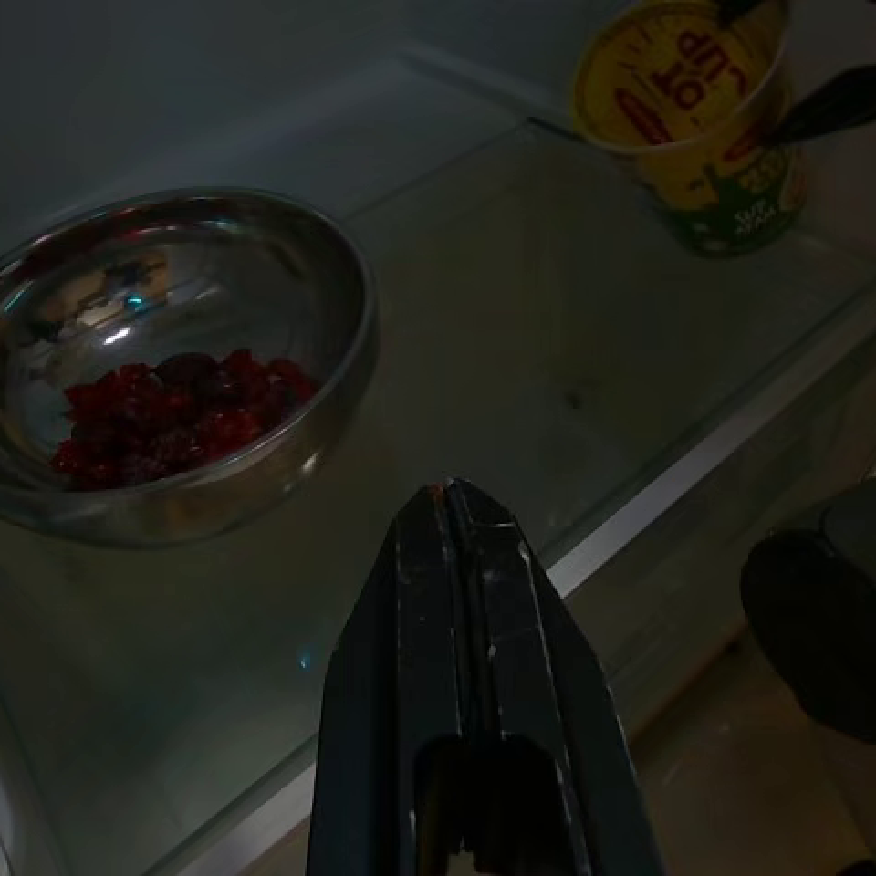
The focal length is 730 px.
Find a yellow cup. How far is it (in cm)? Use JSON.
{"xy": [679, 95], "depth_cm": 31.6}
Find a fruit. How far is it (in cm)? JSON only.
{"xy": [148, 424], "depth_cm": 29.8}
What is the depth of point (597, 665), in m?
0.073
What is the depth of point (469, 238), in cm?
42.2
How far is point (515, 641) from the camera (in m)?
0.073
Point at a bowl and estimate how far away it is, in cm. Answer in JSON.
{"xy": [218, 272], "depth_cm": 32.3}
